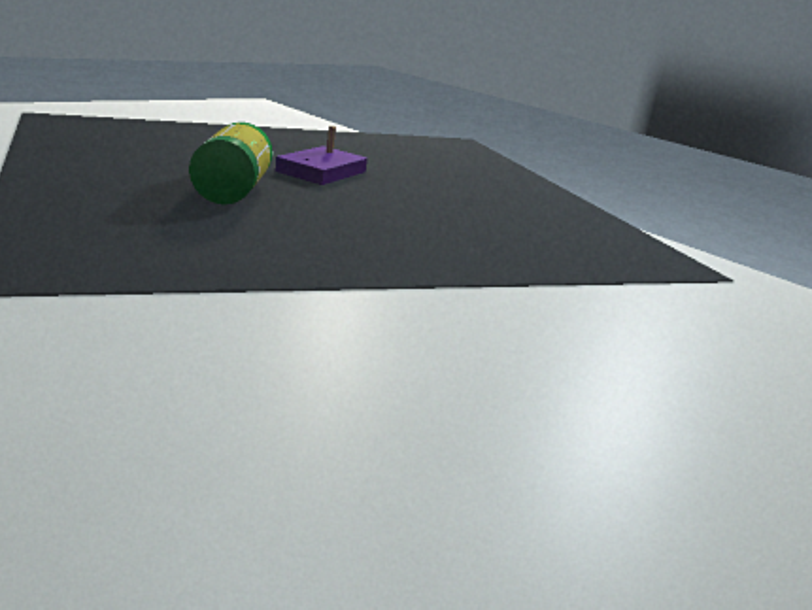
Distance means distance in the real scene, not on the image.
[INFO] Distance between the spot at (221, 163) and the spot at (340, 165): 14.5 centimetres
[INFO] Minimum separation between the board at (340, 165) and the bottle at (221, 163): 1.4 centimetres
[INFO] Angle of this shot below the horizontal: 24 deg
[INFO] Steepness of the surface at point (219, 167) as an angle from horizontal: 90 deg
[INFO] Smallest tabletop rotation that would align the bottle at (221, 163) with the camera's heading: 3 deg
